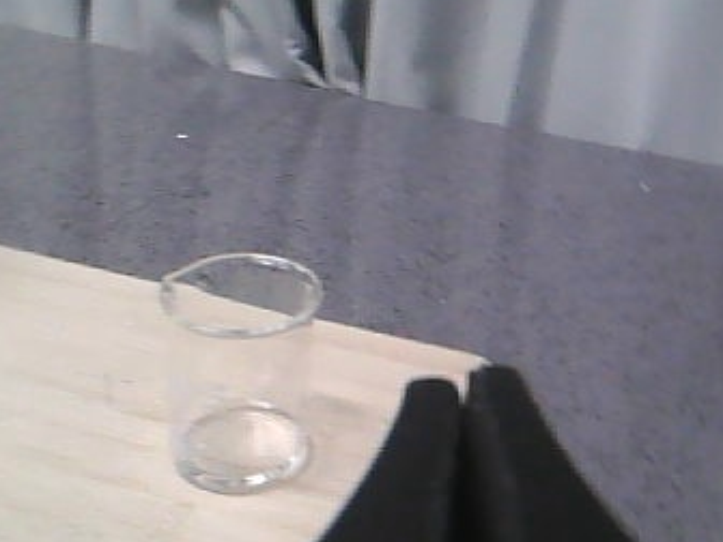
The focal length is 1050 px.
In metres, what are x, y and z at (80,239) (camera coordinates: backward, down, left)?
(-0.532, -0.016, 0.135)

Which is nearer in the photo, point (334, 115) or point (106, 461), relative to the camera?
point (106, 461)

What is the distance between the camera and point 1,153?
2.037 feet

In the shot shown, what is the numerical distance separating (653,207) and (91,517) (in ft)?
1.268

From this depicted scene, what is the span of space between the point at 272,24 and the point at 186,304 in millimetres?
449

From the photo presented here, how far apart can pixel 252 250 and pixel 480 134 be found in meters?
0.232

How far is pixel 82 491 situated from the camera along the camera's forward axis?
0.347 meters

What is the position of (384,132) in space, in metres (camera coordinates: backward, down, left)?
(-0.696, -0.092, -0.015)

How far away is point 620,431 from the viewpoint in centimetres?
41.5

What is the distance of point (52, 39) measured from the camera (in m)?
0.822

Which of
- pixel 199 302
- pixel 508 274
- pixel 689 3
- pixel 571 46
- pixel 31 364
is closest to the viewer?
pixel 199 302

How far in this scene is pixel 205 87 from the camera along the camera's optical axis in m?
0.750

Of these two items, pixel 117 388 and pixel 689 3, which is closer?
pixel 117 388

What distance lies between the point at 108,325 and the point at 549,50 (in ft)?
1.337

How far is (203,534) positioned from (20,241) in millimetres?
245

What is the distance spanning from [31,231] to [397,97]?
0.297 meters

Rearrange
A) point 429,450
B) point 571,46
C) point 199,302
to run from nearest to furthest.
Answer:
point 429,450
point 199,302
point 571,46

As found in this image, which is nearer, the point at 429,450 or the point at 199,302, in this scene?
the point at 429,450

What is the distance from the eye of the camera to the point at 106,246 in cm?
52.9

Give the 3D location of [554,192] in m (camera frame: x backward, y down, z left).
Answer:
(-0.621, -0.046, -0.115)

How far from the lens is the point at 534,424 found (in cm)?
10.0

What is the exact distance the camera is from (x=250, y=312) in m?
0.353

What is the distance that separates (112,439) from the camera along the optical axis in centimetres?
37.0
